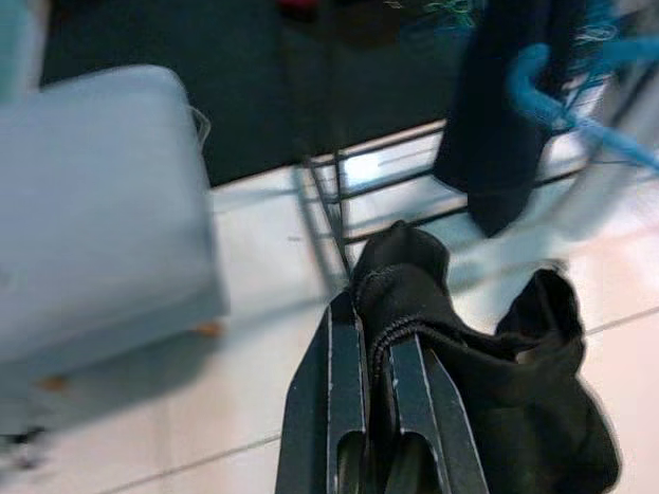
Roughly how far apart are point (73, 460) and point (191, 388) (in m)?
0.24

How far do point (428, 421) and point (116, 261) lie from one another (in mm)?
612

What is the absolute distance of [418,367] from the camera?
7.6 centimetres

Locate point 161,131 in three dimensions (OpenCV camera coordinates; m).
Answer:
(-0.301, -0.206, 0.765)

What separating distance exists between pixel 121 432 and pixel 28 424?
0.632 ft

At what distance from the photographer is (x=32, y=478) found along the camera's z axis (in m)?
0.79

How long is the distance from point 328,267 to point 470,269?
30.2 centimetres

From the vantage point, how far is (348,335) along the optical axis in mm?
81

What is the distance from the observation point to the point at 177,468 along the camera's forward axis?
0.76 m

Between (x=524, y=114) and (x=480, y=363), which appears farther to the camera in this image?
(x=524, y=114)

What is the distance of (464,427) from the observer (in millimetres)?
68

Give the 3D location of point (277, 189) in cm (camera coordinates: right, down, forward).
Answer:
(-13.3, -14.6, 109.2)

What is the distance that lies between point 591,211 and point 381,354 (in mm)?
700

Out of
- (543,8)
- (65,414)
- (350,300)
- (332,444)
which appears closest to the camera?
(332,444)

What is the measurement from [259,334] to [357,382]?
83.5 centimetres

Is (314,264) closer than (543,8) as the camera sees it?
No

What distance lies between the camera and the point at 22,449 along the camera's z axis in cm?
81.4

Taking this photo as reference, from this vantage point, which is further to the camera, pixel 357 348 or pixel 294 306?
pixel 294 306

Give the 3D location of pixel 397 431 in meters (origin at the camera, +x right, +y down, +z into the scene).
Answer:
(0.010, 0.029, 0.067)

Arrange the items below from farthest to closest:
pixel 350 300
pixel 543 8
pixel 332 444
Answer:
pixel 543 8 > pixel 350 300 > pixel 332 444

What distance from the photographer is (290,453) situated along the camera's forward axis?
0.07 m

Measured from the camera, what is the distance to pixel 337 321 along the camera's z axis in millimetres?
84

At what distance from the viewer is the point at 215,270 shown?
0.63 meters
